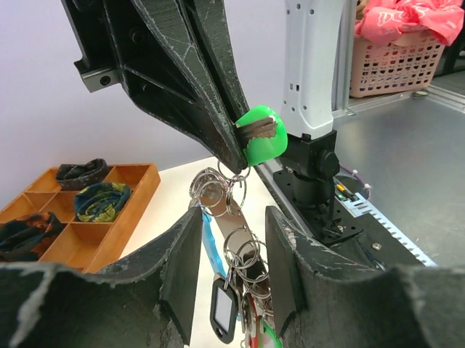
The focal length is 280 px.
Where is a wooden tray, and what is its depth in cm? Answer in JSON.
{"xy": [86, 246], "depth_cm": 48.2}
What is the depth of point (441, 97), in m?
0.739
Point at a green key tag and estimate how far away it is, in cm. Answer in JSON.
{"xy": [262, 148], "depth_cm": 11.8}
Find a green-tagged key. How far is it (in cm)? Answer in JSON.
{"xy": [262, 132], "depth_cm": 11.2}
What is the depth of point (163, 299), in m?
0.065
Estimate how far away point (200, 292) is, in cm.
38.8
